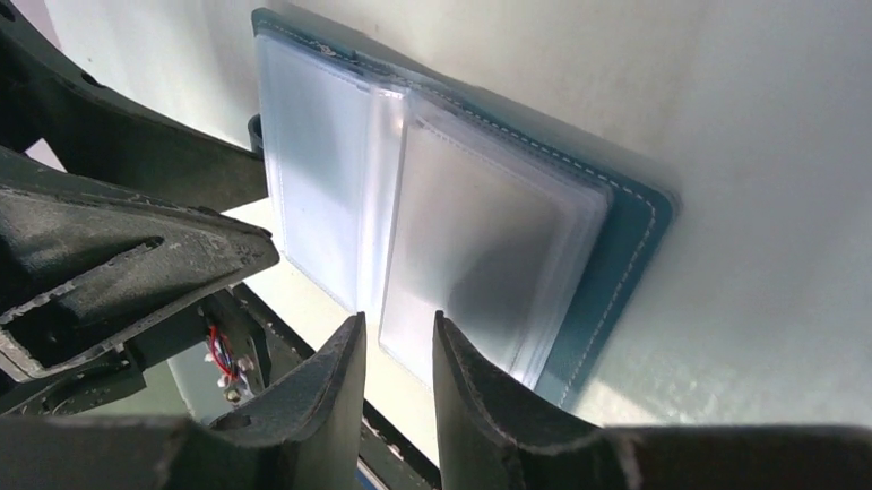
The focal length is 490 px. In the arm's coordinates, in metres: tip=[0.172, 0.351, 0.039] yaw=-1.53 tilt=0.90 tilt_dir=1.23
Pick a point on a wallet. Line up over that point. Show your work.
Wallet: pixel (443, 215)
Spot straight below the gripper: (432, 307)
Gap right in the image ≈ 0.003 m
Gap up in the image ≈ 0.034 m
Image right, in the arm's axes = (cos(yaw), sin(yaw)) = (cos(-1.53), sin(-1.53)) = (0.041, -0.999)
Image up, in the arm's axes = (-sin(yaw), cos(yaw)) = (0.999, 0.041)
Move = gap right · image right + gap up · image up = 0.003 · (0.041, -0.999) + 0.034 · (0.999, 0.041) = (0.034, -0.002) m
New position = tip + move = (0.172, 0.351) + (0.034, -0.002) = (0.206, 0.349) m
Length of the move = √(0.034² + (-0.002)²) = 0.034 m
Lined up before the move (within 0.02 m)? 0.034 ≥ 0.02, so no
